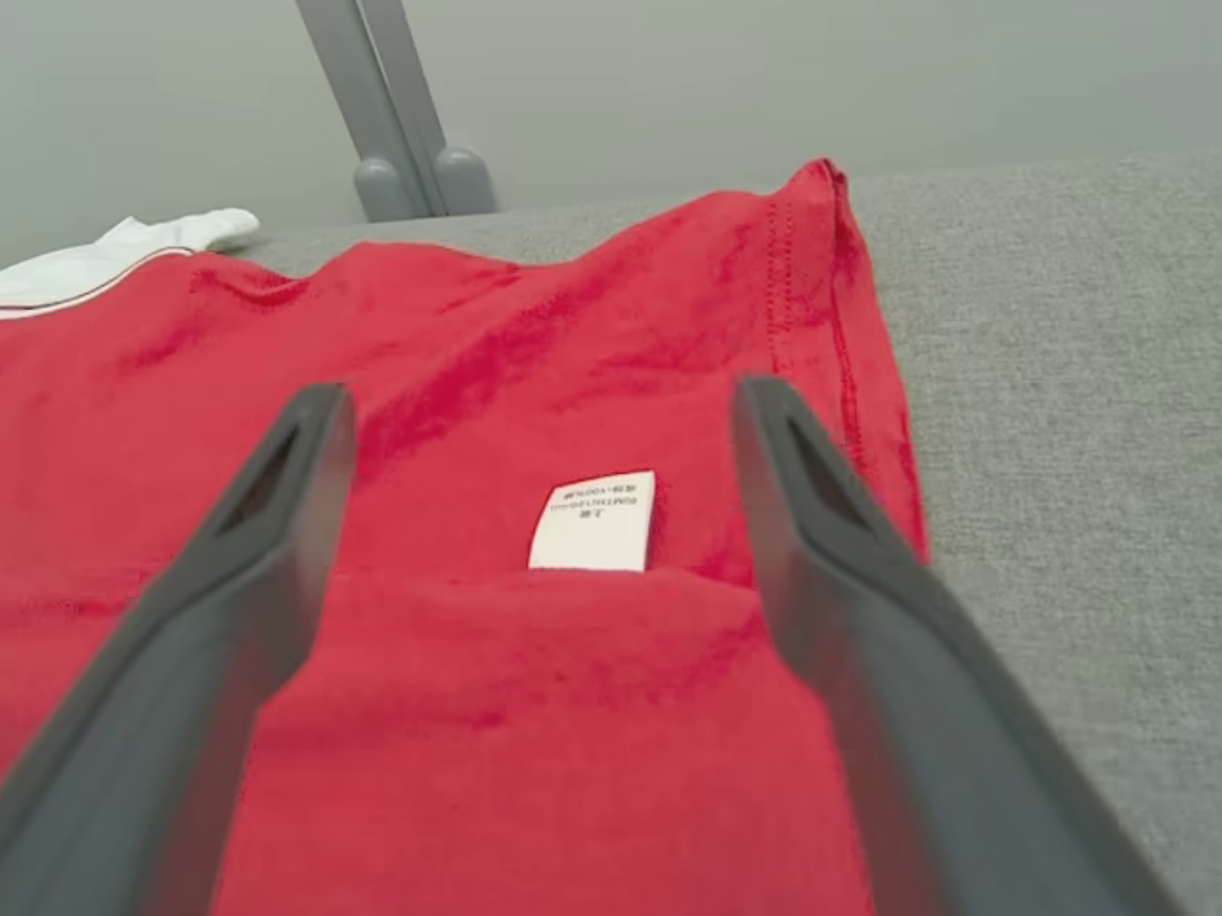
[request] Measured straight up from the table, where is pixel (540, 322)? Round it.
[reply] 0.02 m
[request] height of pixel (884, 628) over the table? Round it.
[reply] 0.12 m
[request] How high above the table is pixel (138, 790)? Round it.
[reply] 0.13 m
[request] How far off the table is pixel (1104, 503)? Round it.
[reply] 0.00 m
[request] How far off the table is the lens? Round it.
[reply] 0.19 m
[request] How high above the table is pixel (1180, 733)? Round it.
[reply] 0.00 m
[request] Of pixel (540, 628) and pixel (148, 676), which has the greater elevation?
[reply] pixel (148, 676)
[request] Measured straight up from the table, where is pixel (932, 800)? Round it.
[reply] 0.12 m
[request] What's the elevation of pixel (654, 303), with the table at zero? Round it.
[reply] 0.02 m
